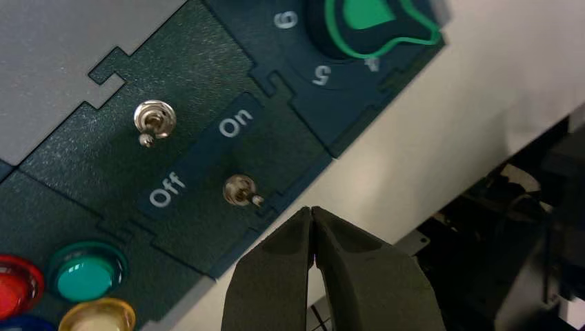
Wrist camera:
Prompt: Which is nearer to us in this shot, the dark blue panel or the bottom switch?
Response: The dark blue panel

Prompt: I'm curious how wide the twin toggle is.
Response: Roughly 1.7 cm

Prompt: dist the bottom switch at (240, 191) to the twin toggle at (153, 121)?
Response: Roughly 5.4 cm

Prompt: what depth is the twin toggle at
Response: Roughly 13.2 cm

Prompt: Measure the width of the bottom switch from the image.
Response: Roughly 1.7 cm

